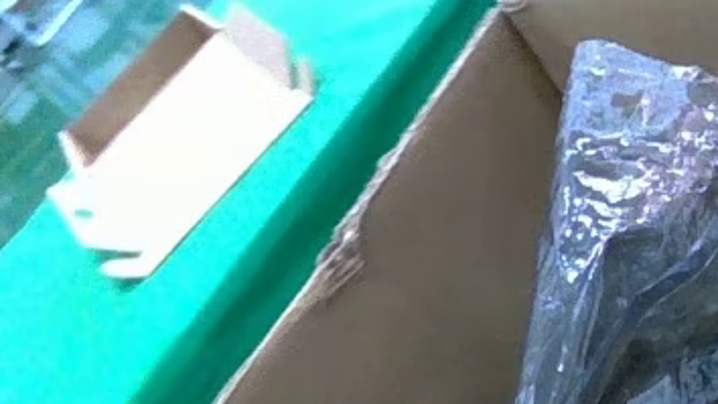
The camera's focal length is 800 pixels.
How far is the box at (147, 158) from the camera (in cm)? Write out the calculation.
Physical size ≈ 29.4 cm
Edge pixels: (76, 235), (268, 29)
Apparent size = √((268 - 76)² + (235 - 29)²) = 282 px
Distance = focal length × physical size / apparent size = 800 × 29.4 / 282 = 83.4 cm
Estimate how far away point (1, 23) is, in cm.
595.7
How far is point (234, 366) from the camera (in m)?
0.699
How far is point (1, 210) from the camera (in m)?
4.218
